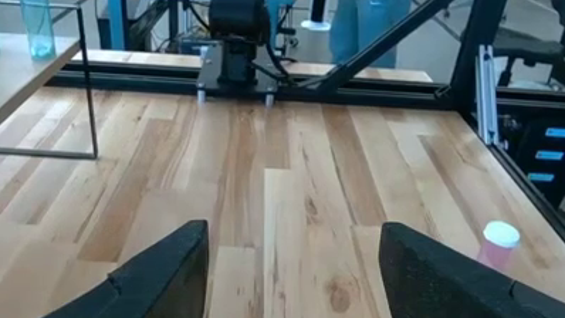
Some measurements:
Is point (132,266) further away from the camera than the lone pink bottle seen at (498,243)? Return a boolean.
False
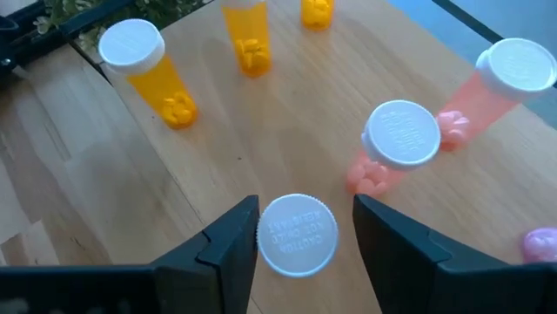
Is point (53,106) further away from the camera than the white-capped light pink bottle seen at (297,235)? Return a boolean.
True
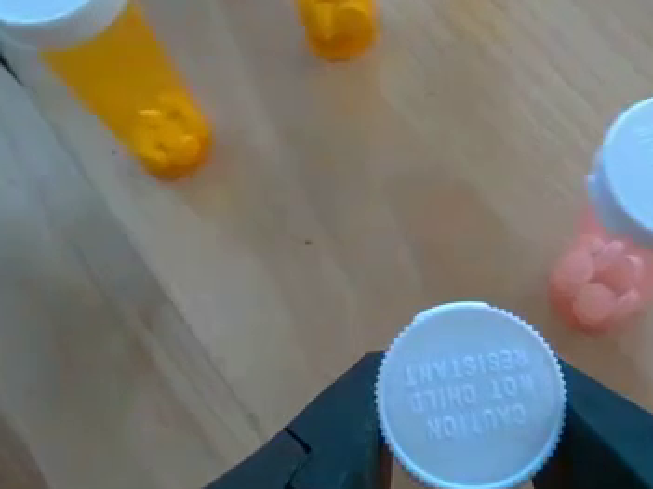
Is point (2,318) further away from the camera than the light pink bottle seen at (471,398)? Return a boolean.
True
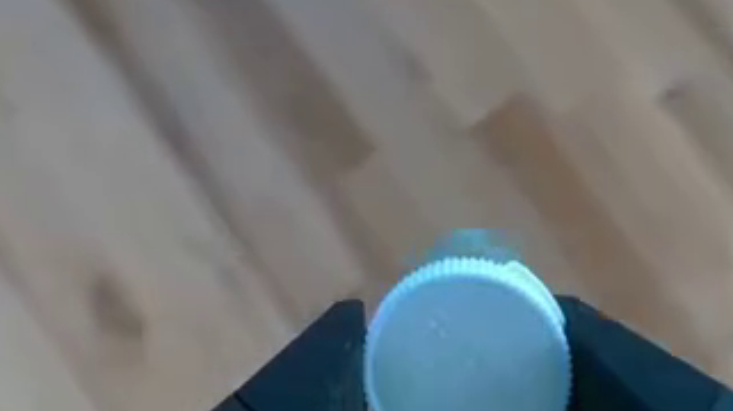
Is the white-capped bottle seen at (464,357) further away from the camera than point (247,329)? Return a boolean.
False
